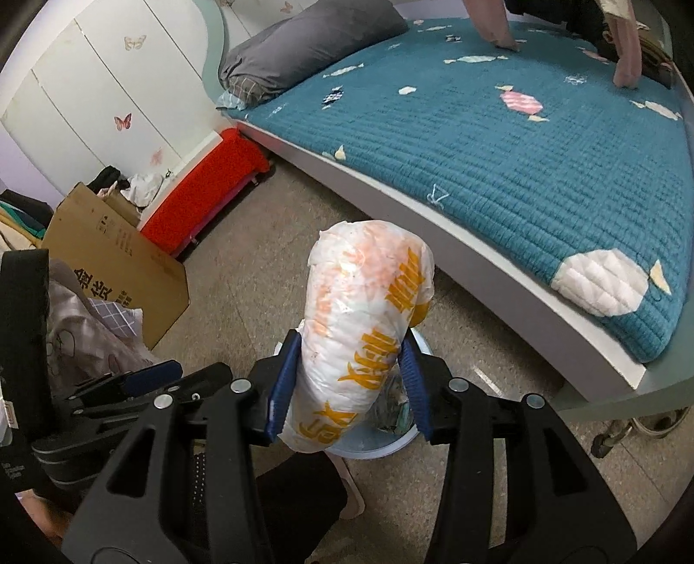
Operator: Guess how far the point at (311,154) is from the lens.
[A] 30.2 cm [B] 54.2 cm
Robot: B
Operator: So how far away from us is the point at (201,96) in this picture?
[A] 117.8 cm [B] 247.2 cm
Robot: A
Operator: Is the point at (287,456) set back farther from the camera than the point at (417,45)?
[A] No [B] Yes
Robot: A
